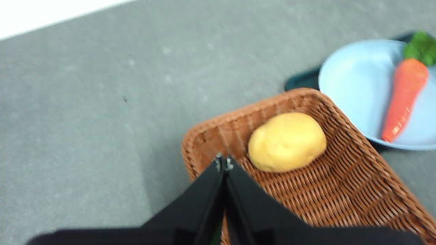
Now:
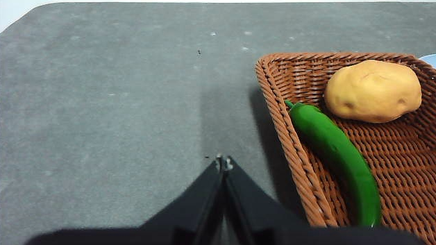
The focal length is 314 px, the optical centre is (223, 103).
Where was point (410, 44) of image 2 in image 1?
[320, 22]
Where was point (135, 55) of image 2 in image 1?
[62, 127]
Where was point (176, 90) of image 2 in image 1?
[117, 167]
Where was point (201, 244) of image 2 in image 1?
on the gripper
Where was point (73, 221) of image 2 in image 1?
out of view
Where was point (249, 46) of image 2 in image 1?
[172, 74]
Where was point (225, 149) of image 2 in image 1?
hidden
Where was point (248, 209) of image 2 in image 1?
on the gripper
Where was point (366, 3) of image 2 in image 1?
out of view
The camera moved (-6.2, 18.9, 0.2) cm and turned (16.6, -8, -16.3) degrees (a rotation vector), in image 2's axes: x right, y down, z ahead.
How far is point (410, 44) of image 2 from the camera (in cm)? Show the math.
Same point in image 1: (320, 22)
Lens distortion: small
Without the rotation = (320, 22) rotated by (-16.6, 8, 16.3) degrees = (375, 150)
Parallax in y = 150 - 44 = 106 px
Pixels from centre = 150 - 103 = 47 px
Depth = (focal length * move down - pixels from centre * move ahead) / parallax = (314 * 18.9 - 47 * 0.2) / 106 = (5934.6 - 9.4) / 106 = 5925.2 / 106 = 55.9 cm
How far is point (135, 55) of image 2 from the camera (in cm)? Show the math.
Same point in image 1: (62, 127)
Lens distortion: small
Without the rotation = (62, 127) rotated by (-16.6, 8, 16.3) degrees = (95, 177)
Parallax in y = 177 - 55 = 122 px
Pixels from centre = 177 - 103 = 74 px
Depth = (focal length * move down - pixels from centre * move ahead) / parallax = (314 * 18.9 - 74 * 0.2) / 122 = (5934.6 - 14.8) / 122 = 5919.8 / 122 = 48.5 cm
